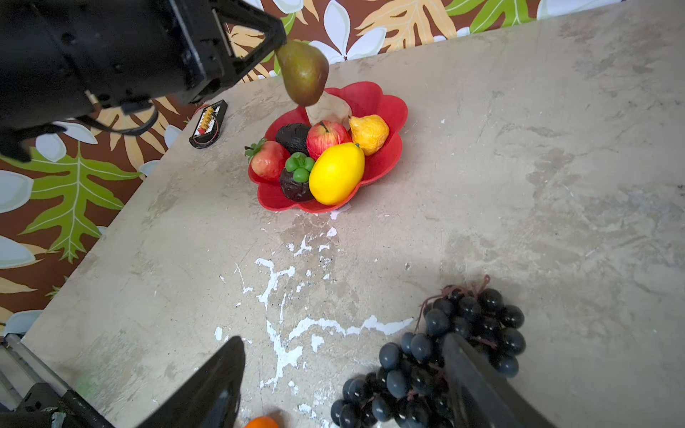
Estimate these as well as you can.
Operator: Order the yellow lemon seen at x=336, y=173 and the brown-yellow pear-shaped fruit by distance to the camera: which is closest? Use a full sentence.
Robot: Of the yellow lemon seen at x=336, y=173 and the brown-yellow pear-shaped fruit, nearest the camera position is the brown-yellow pear-shaped fruit.
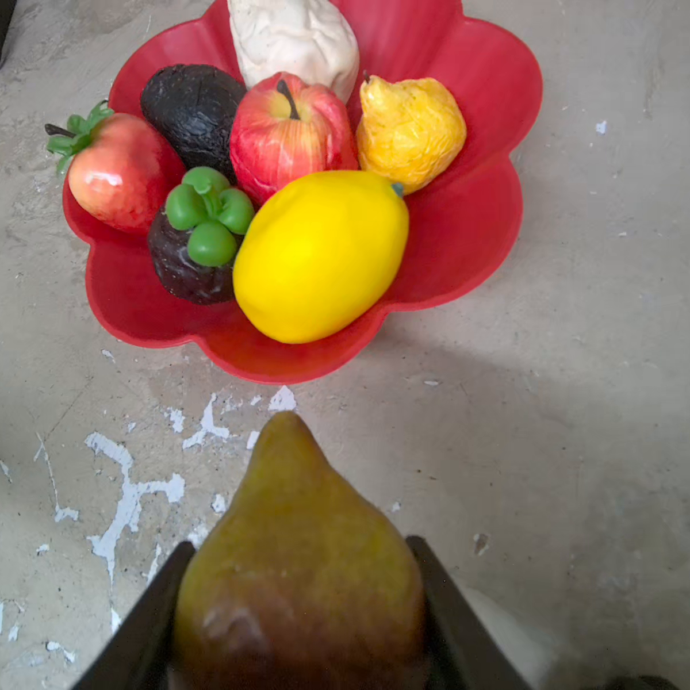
Operator: Order the yellow lemon seen at x=318, y=260 and the brown-yellow pear-shaped fruit seen at x=299, y=609 by distance to the camera: which is closest? Use a full sentence.
Robot: Of the yellow lemon seen at x=318, y=260 and the brown-yellow pear-shaped fruit seen at x=299, y=609, nearest the camera position is the brown-yellow pear-shaped fruit.
